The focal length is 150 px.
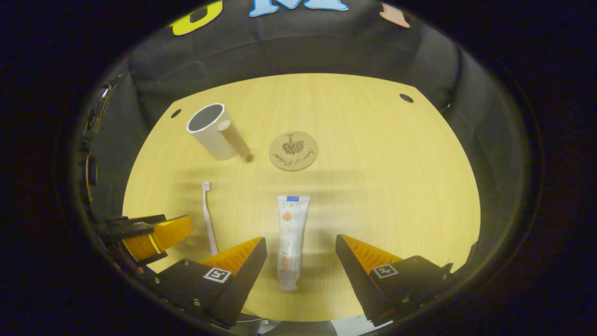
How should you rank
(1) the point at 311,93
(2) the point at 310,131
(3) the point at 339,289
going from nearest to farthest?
(3) the point at 339,289 → (2) the point at 310,131 → (1) the point at 311,93

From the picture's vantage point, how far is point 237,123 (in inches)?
13.16

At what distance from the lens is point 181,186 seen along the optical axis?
277mm

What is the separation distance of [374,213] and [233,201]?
0.24 m

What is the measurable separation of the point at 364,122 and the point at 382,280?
0.34 metres

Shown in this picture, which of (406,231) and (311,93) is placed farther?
(311,93)

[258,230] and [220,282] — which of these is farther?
[258,230]

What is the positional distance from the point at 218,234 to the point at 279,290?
149 mm

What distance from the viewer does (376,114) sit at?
12.12 inches

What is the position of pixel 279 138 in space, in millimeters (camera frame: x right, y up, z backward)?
(-30, 102, -300)

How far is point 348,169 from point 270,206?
0.501 ft

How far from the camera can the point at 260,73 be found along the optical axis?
38.5cm

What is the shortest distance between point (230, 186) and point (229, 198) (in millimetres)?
25

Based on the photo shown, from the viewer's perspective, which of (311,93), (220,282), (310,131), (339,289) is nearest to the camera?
(220,282)

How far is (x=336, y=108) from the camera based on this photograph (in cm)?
32.4

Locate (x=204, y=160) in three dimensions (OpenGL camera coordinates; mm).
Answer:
(-198, 56, -298)

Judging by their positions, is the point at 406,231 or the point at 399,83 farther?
the point at 399,83

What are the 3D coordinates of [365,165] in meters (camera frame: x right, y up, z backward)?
(0.131, 0.036, -0.260)

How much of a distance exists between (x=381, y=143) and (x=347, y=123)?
0.09 m

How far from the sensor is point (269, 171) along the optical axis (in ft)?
0.89

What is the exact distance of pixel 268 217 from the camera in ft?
0.78

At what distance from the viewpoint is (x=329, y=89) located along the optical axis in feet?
1.17

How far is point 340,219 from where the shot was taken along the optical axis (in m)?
0.23
